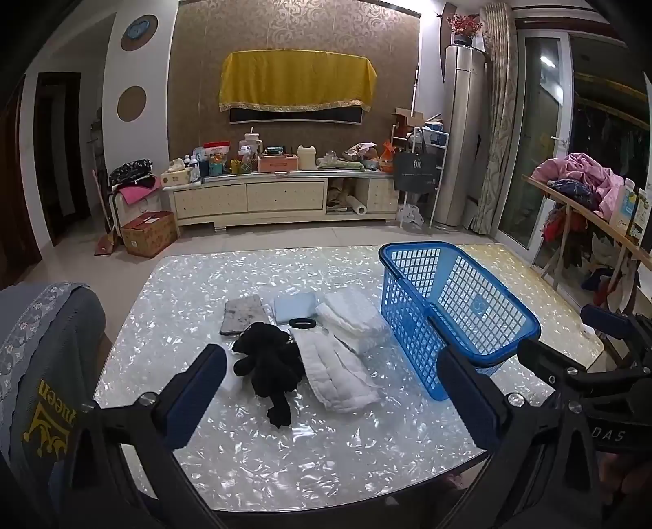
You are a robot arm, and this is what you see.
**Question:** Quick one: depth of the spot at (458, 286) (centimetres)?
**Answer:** Roughly 43.9 cm.

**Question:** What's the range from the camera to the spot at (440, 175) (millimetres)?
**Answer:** Depth: 1770 mm.

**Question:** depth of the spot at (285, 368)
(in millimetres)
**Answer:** Looks like 309 mm.

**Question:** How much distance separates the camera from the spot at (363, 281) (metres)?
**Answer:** Close to 0.557 m.

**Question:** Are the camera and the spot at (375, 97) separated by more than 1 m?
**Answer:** yes

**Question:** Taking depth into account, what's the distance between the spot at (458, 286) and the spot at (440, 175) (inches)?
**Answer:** About 66.4 in, straight-line.

